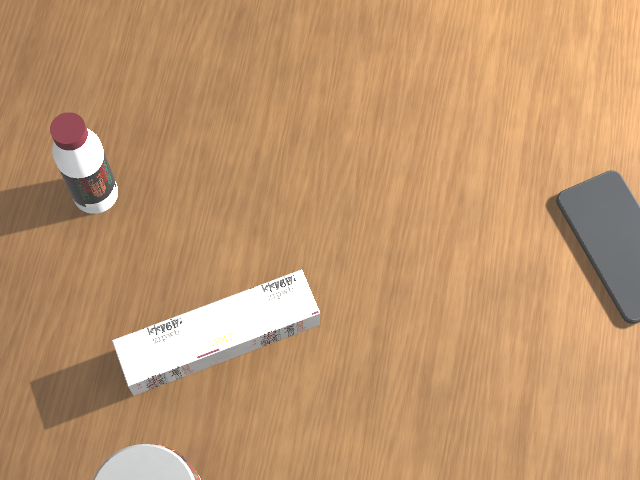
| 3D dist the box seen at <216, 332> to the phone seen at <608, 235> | 14.9 inches |
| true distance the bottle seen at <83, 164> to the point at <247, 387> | 9.7 inches |
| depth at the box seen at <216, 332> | 40.9 inches |
